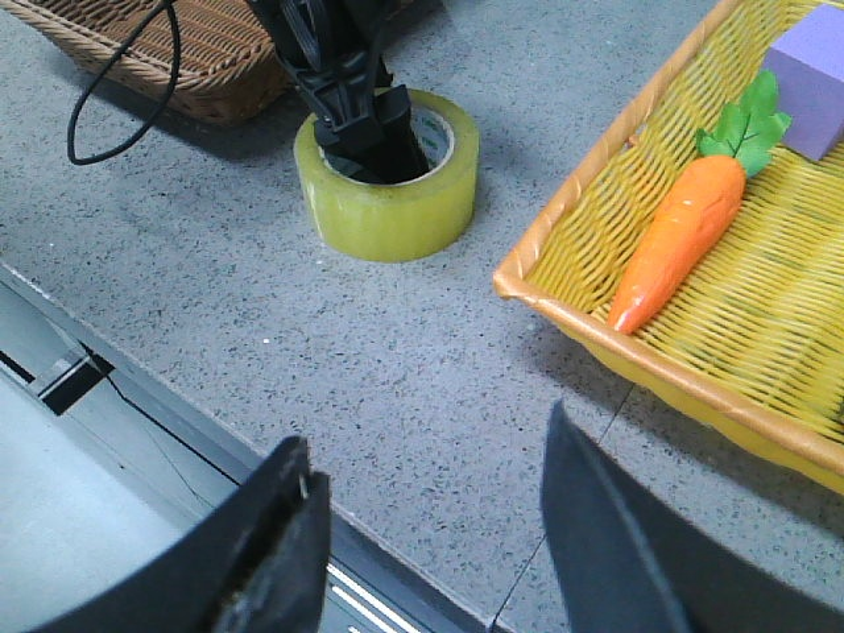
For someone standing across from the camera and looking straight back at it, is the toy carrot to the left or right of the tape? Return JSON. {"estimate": "left"}
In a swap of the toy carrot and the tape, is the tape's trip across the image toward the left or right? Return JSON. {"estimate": "right"}
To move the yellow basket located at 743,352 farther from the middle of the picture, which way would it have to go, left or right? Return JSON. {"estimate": "right"}
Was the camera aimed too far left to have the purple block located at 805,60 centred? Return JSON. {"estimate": "yes"}
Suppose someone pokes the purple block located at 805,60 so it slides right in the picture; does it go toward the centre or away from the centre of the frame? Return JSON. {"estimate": "away from the centre"}
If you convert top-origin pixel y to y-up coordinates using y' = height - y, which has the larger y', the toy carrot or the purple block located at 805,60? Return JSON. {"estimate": "the purple block"}
